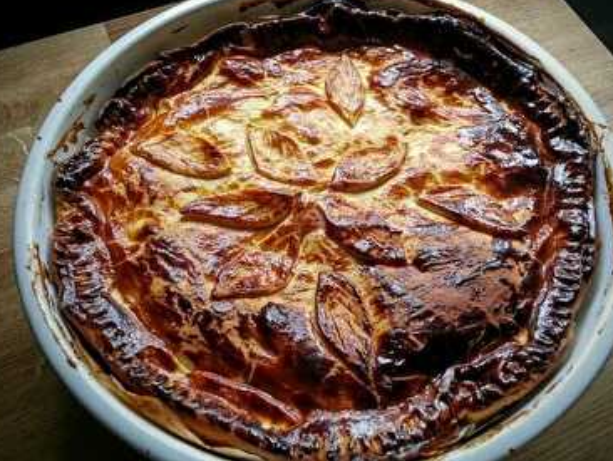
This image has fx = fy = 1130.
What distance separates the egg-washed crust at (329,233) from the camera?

It's about 52 cm away.

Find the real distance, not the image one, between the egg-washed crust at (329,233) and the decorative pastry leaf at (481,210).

Close to 7 cm.

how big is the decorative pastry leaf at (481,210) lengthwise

It measures roughly 5 cm.

